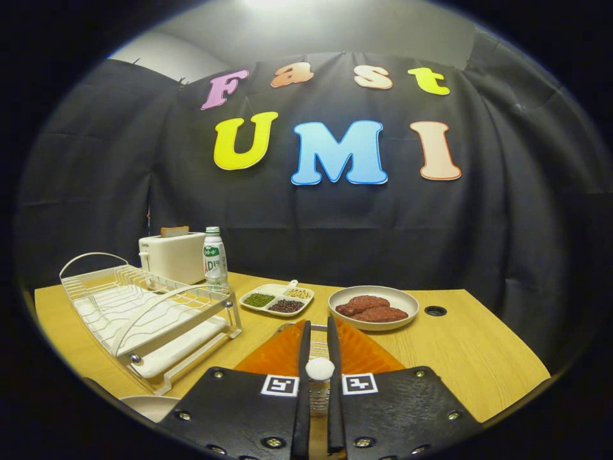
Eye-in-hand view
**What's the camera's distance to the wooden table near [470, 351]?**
The depth is 18.7 cm.

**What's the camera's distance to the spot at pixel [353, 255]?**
The depth is 66.2 cm.

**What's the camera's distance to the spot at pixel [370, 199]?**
The depth is 65.0 cm.

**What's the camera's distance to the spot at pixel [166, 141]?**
The depth is 84.1 cm.

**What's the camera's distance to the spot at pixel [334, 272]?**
The depth is 67.6 cm.

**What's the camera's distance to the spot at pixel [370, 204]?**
The depth is 65.0 cm.

